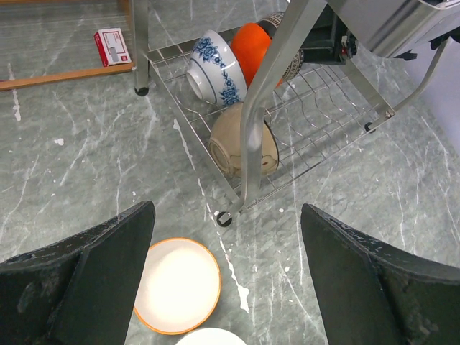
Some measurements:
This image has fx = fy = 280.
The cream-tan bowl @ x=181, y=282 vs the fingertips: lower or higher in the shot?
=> lower
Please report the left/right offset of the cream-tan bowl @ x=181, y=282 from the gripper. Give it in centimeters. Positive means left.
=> +6.8
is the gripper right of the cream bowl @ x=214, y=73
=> yes
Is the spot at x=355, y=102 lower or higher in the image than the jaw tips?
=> higher
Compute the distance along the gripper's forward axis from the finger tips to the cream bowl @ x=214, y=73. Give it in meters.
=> 0.269
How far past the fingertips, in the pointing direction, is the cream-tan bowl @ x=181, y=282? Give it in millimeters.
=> 54
